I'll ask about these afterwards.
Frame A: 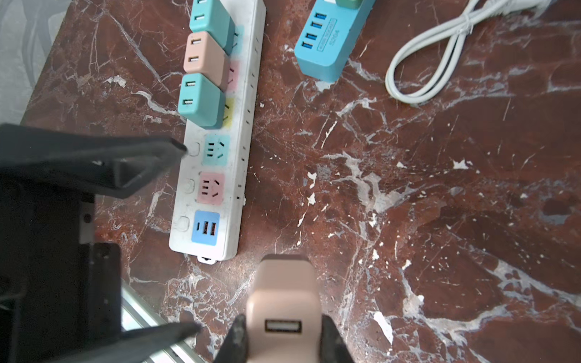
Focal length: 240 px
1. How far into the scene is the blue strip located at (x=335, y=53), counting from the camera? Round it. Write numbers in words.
twenty-five centimetres
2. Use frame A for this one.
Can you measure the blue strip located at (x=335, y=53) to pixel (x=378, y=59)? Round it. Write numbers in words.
five centimetres
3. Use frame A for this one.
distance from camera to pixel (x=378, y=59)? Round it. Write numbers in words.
twenty-seven centimetres
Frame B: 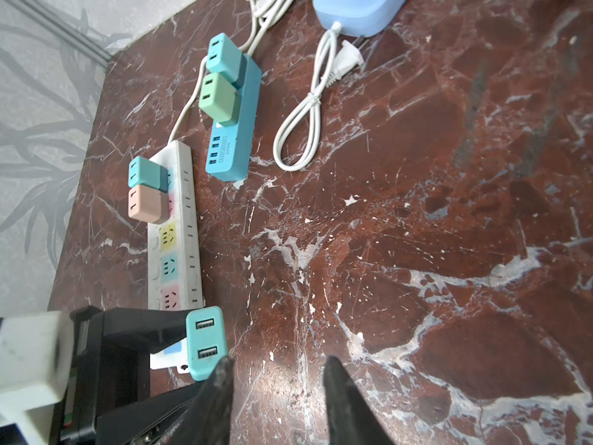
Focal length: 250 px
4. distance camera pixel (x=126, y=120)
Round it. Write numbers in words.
fifty-four centimetres
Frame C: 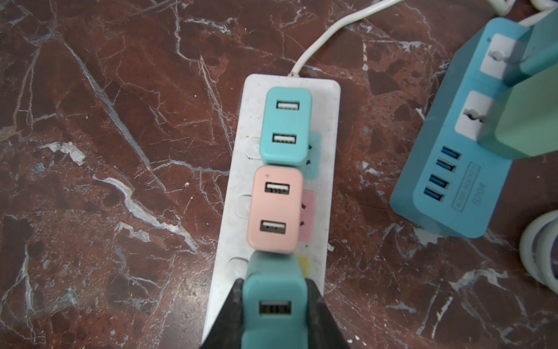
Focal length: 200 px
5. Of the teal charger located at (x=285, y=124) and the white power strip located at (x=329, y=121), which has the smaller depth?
the teal charger
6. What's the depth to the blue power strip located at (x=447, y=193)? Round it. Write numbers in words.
fourteen centimetres
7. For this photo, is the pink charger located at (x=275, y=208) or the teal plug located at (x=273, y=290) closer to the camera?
the teal plug
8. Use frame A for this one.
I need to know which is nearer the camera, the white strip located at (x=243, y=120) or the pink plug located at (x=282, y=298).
the pink plug
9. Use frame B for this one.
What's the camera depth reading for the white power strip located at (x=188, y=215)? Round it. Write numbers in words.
thirty-five centimetres
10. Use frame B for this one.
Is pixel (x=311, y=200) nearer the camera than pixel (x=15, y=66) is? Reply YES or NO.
YES
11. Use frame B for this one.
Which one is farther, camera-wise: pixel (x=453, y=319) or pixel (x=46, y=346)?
pixel (x=453, y=319)
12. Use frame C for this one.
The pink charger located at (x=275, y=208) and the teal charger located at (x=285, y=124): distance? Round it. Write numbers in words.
four centimetres
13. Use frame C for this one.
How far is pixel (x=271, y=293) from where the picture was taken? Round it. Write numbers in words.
eight centimetres
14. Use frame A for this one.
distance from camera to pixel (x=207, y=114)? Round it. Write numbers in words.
twenty-five centimetres
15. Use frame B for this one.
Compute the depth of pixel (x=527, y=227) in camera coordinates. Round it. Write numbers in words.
twenty centimetres
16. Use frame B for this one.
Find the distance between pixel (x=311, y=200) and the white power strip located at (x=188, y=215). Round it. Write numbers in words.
eighteen centimetres
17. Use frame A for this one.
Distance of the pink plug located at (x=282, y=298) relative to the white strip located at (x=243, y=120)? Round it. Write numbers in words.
twenty-three centimetres
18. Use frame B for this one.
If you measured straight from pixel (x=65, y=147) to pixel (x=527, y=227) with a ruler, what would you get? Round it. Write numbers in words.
ninety-four centimetres
